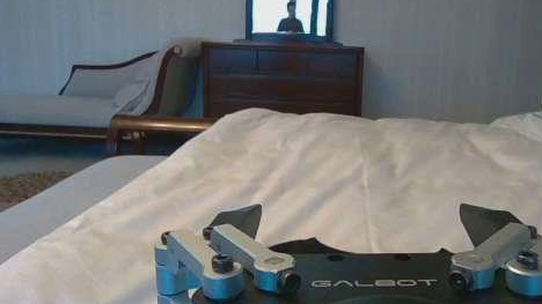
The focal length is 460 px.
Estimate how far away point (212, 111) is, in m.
3.309
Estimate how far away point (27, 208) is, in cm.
121.9
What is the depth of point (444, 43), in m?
3.716
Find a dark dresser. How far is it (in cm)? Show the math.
Location: (299, 78)
Edge pixels: (204, 80), (361, 77)
Apparent size = √((361 − 204)² + (80 − 77)²) = 157 px
Physical size ≈ 112.9 cm
Distance from the camera = focal length × physical size / apparent size = 460 × 112.9 / 157 = 330.8 cm
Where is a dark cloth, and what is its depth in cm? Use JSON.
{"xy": [291, 23], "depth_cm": 366.8}
